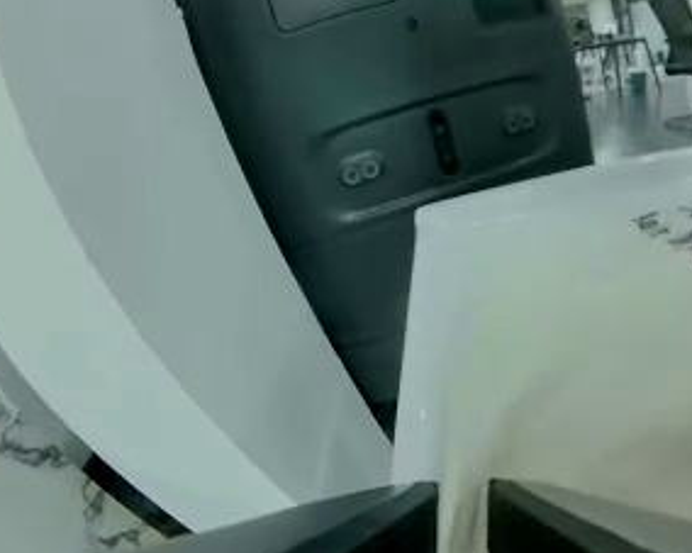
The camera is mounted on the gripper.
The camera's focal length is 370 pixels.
[INFO] less depth (the spot at pixel (225, 337) vs the spot at pixel (237, 110)): the spot at pixel (225, 337)
[INFO] the spot at pixel (147, 259) distance from viewpoint: 292 mm
[INFO] distance camera to the spot at pixel (252, 300): 410 mm
[INFO] nearest pick (the dark grey bin at (376, 35), the spot at pixel (576, 193)): the spot at pixel (576, 193)
[INFO] further back: the spot at pixel (242, 132) or the spot at pixel (208, 162): the spot at pixel (242, 132)
[INFO] distance the dark grey bin at (376, 35) to the spot at pixel (225, 337): 380 mm
